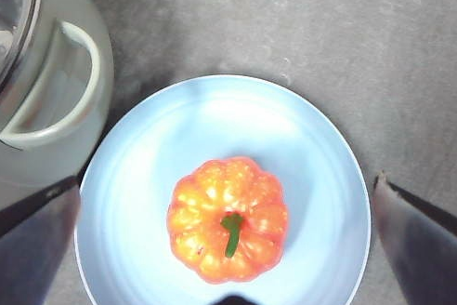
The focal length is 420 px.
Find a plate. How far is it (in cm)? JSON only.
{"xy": [313, 154], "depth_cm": 31.3}
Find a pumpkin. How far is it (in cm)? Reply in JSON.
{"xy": [228, 218], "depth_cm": 25.0}
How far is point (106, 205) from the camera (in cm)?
31.1
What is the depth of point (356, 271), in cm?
27.0
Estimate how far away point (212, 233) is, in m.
0.250
